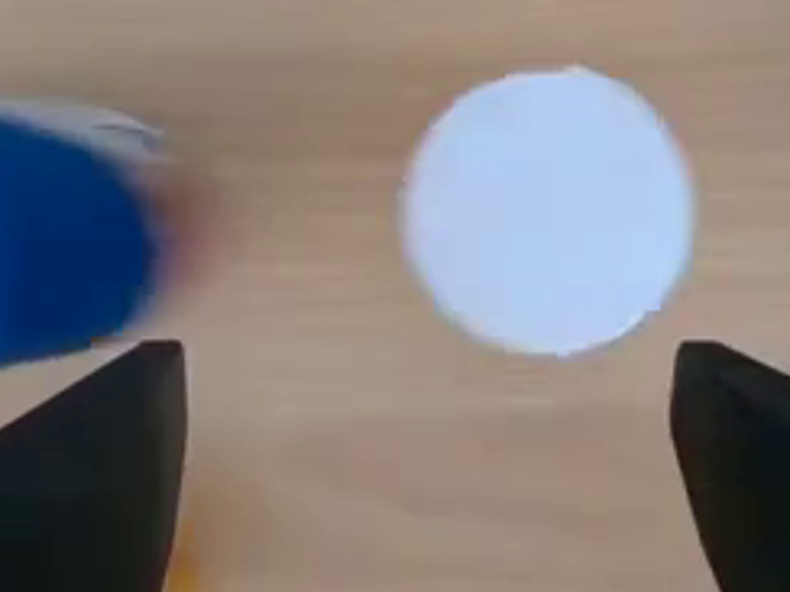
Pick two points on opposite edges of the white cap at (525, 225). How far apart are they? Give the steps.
Real span ≈ 4.5 cm
Opposite edges: (430, 283), (671, 138)
Span in pixels = √((671 − 430)² + (283 − 138)²) = 281 px
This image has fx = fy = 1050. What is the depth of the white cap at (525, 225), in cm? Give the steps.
Depth = focal length × real span ÷ span in pixels = 1050 × 4.5 ÷ 281 = 16.8 cm
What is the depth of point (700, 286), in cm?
23.4
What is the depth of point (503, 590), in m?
0.243
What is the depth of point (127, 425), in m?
0.084
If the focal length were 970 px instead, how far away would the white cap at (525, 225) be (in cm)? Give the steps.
Depth = focal length × real span ÷ span in pixels = 970 × 4.5 ÷ 281 = 15.5 cm
